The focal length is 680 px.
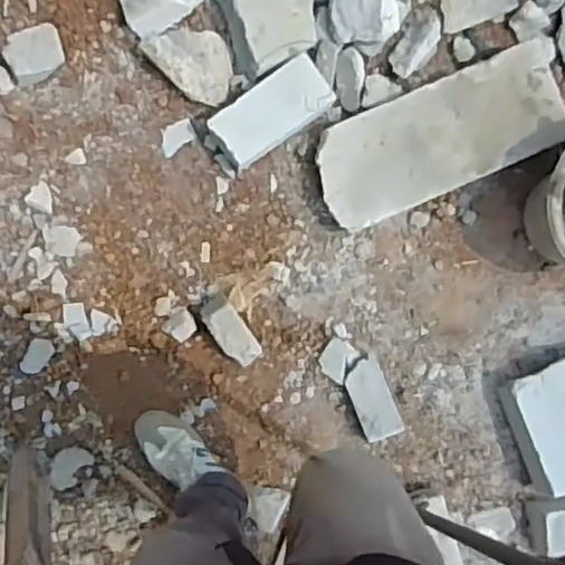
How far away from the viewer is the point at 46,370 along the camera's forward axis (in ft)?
4.290

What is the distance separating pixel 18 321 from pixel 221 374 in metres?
0.417

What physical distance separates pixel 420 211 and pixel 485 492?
58.4 cm

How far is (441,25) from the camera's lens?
1403mm

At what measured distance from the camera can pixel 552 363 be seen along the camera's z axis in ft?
4.618

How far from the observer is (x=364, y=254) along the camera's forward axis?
139.2 centimetres

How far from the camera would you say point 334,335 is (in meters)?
1.375

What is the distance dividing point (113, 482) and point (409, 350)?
657 millimetres

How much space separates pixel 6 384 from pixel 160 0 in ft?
2.618

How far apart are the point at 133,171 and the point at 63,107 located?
0.608ft

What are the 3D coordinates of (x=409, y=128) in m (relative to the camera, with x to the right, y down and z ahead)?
(0.238, -0.289, 1.329)

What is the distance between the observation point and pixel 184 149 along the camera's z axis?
1.356m

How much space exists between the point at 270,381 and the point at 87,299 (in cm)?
40.1

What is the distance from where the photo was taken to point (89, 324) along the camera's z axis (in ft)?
4.314

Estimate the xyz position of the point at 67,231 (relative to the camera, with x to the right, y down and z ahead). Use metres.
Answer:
(-0.426, -0.101, 1.322)

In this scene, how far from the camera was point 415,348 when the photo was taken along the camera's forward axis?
139.1 centimetres

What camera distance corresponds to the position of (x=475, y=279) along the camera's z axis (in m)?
1.411

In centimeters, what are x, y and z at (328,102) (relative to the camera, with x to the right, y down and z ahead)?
(8.5, -33.8, 131.4)
